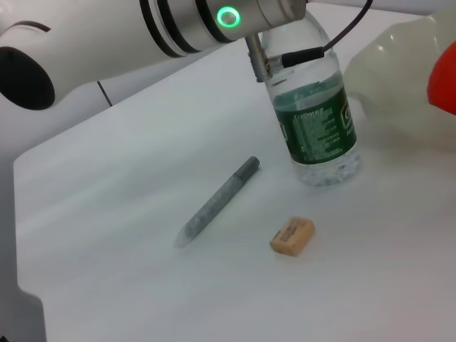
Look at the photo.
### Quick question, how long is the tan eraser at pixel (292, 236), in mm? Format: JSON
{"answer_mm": 35}

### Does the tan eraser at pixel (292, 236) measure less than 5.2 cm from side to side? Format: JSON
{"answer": true}

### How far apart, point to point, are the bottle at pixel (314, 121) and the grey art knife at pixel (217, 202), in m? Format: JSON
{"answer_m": 0.12}

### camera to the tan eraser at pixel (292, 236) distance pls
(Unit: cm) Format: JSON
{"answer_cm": 39}

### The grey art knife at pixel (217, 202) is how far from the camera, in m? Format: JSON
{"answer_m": 0.47}

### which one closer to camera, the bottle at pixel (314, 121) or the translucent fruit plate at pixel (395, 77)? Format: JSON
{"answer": "bottle"}

